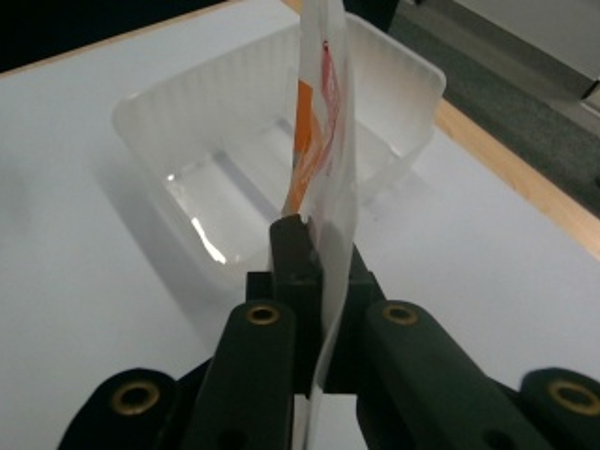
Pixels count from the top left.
What's the distance to the spot at pixel (293,334) from the camera position?
A) 3.7 centimetres
B) 6.7 centimetres
C) 2.1 centimetres
D) 11.9 centimetres
=> B
The tub located at (267,141) or the spot at pixel (402,40): which one is nearer the camera?
A) the spot at pixel (402,40)
B) the tub located at (267,141)
=> B
Of the two, the spot at pixel (593,132) and the spot at pixel (115,188), which is closest to the camera?
A) the spot at pixel (593,132)
B) the spot at pixel (115,188)
=> B
Tell me the distance from the viewpoint to the spot at pixel (464,169).
A) 5.5 centimetres
B) 10.6 centimetres
C) 39.8 centimetres
D) 20.6 centimetres
=> C
Camera distance of the spot at pixel (2,392)?
A) 25.5 centimetres
B) 18.1 centimetres
C) 36.1 centimetres
=> A
